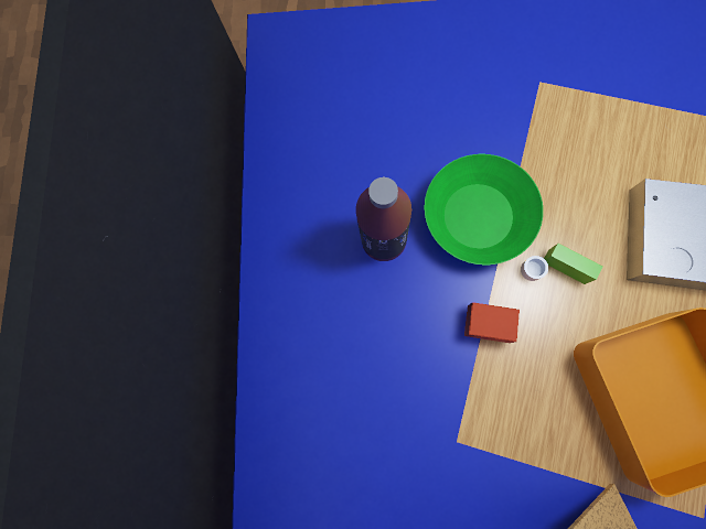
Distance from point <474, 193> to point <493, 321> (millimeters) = 187
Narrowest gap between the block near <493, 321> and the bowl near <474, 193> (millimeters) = 50
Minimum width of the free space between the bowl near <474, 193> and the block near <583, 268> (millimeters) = 28
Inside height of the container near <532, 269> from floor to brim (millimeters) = 17
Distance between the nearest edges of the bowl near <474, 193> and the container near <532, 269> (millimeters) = 22
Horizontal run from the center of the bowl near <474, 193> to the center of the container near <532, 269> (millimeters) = 104
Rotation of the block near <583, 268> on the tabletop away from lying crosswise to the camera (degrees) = 31
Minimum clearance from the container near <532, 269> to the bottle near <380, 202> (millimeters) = 160
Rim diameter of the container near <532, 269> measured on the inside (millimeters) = 24
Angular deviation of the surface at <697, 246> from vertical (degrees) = 90
